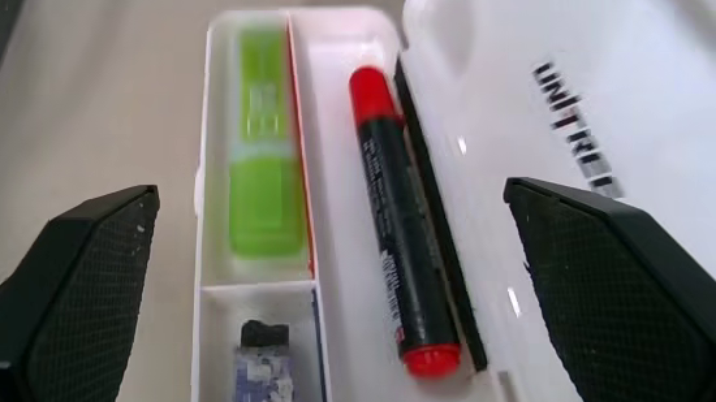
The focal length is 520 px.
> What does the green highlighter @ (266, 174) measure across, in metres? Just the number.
0.025
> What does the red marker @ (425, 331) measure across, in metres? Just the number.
0.017
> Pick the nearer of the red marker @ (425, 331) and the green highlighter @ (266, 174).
red marker
